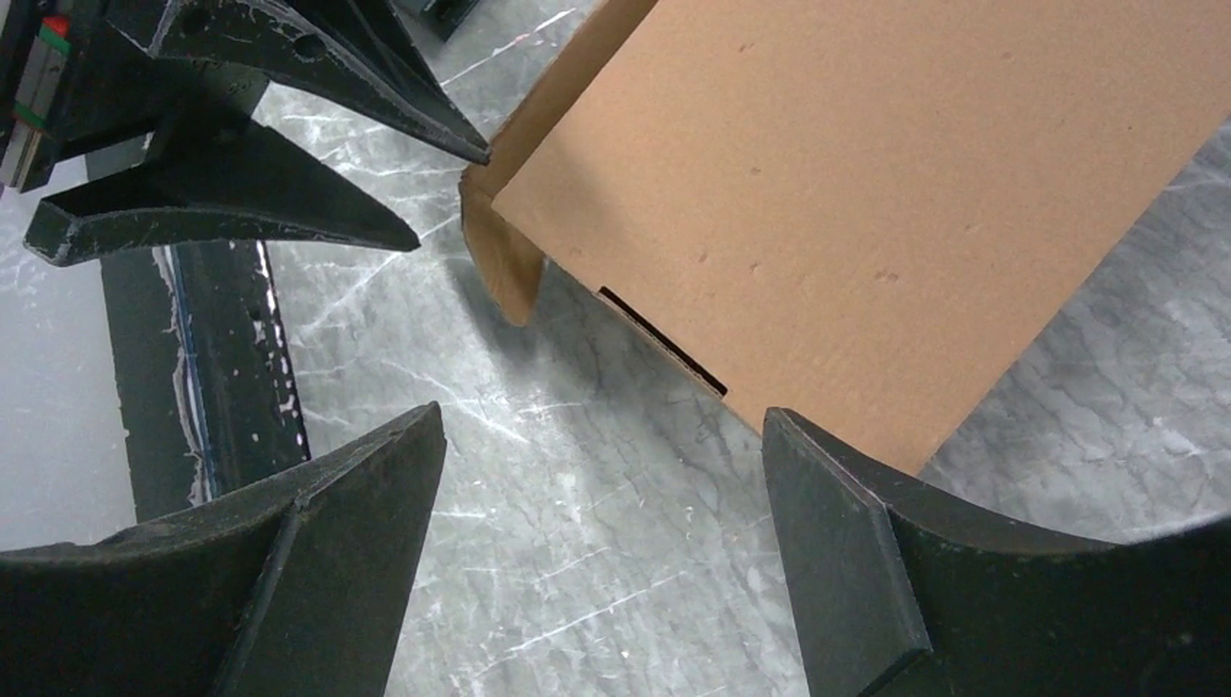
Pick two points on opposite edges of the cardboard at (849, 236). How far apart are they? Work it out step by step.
Real size ≈ 22.7 cm
Endpoints: (468, 236), (1121, 236)
Apparent size = 1121 − 468 = 653 px
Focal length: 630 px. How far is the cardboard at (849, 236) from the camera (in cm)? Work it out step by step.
Depth = focal length × real size / apparent size = 630 × 22.7 / 653 = 21.9 cm
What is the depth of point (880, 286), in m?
0.20
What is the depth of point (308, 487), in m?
0.09
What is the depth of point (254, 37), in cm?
16.5
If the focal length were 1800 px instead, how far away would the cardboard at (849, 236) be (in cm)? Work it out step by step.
Depth = focal length × real size / apparent size = 1800 × 22.7 / 653 = 62.6 cm
